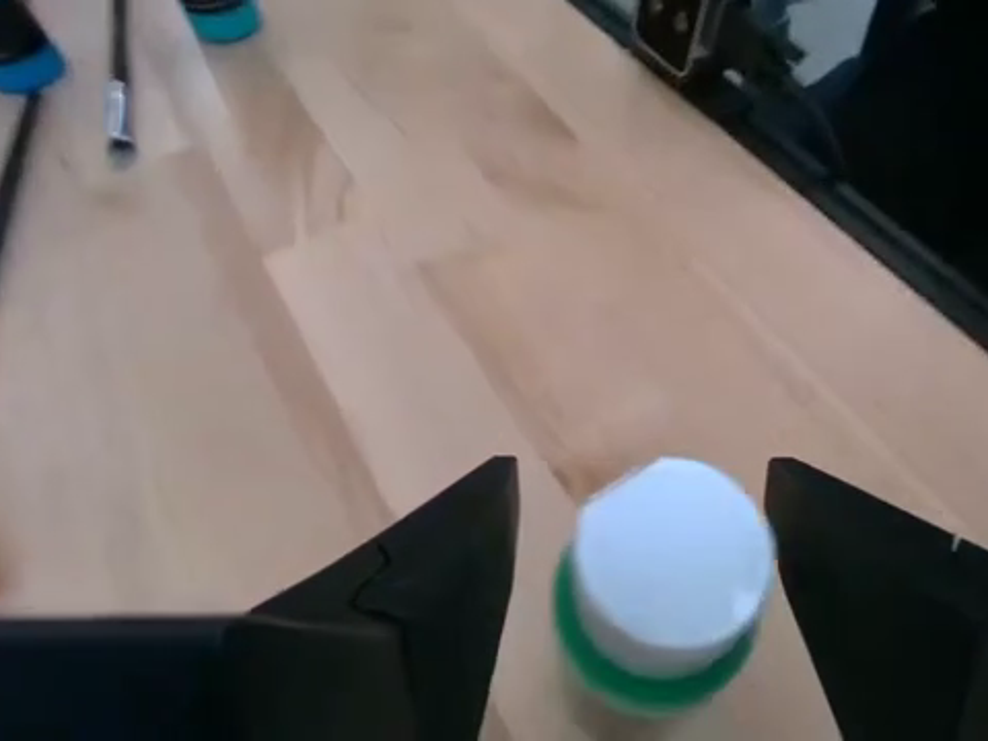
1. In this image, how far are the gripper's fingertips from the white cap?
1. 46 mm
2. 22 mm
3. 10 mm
2
